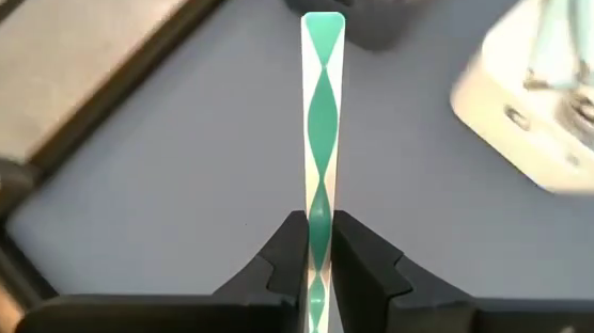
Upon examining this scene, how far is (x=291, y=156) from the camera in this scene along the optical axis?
294mm

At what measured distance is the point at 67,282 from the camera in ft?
0.908

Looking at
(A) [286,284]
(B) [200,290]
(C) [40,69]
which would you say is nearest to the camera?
(A) [286,284]

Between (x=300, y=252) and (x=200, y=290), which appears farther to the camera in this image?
(x=200, y=290)

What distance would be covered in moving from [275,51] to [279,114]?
0.197 ft

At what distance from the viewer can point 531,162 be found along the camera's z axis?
0.261 meters

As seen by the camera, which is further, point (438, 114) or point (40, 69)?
point (40, 69)

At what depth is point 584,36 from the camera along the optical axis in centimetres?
28.1

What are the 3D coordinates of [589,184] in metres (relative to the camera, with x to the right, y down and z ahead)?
(0.195, 0.012, 0.236)

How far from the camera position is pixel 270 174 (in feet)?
0.956

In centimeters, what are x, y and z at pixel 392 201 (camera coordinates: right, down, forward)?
(7.7, 2.8, 28.5)

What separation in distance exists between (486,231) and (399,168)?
83 mm

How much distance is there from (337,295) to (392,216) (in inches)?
7.91

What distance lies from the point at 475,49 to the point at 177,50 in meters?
0.267

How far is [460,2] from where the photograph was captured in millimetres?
315

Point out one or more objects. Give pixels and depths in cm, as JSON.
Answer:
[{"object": "slim spoon handle", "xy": [323, 129], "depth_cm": 8.2}]

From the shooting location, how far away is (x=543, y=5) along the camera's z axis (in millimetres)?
269

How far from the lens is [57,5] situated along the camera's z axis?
111.6cm
